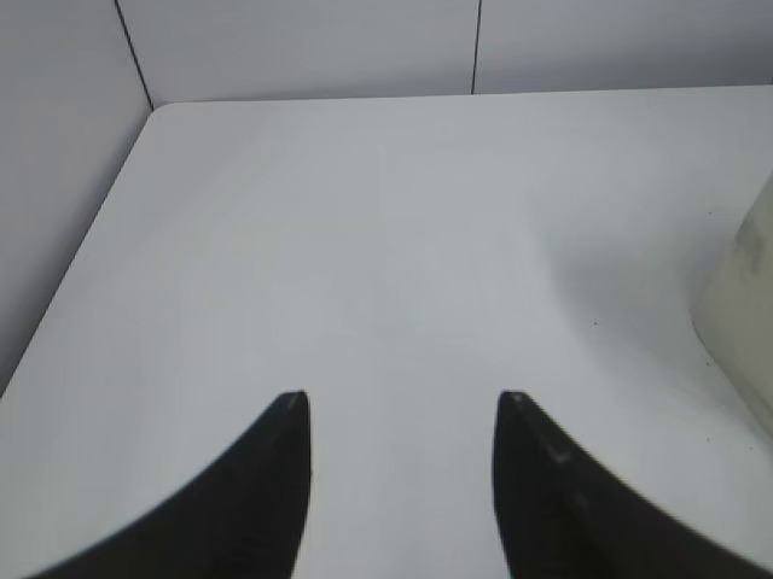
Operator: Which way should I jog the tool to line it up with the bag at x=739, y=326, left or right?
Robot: right
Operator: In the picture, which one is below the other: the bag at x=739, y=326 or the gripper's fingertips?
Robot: the gripper's fingertips
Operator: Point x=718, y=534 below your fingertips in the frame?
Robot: yes
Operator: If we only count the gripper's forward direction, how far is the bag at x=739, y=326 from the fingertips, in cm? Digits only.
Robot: 24.7
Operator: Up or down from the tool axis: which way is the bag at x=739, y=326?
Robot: down
